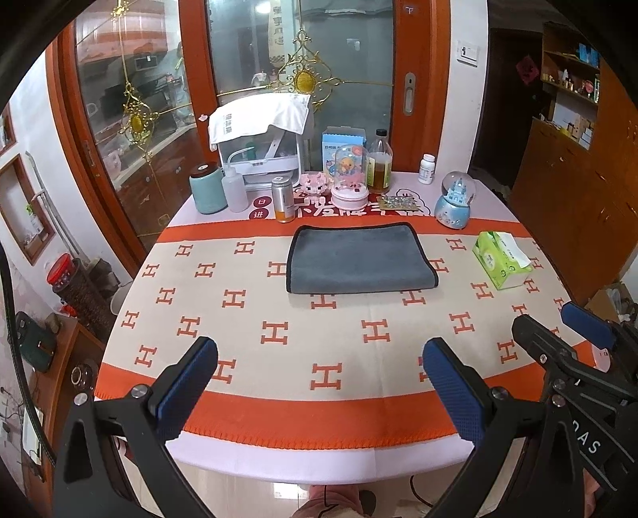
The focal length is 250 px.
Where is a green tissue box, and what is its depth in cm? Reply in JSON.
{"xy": [500, 258], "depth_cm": 43.2}
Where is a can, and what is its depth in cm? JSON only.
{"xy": [283, 199], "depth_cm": 58.6}
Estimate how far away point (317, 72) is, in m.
0.608
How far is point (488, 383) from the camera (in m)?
0.315
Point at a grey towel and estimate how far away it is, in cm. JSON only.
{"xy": [359, 258], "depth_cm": 51.0}
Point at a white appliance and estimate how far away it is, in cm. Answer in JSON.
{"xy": [263, 147], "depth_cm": 65.3}
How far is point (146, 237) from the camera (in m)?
1.135
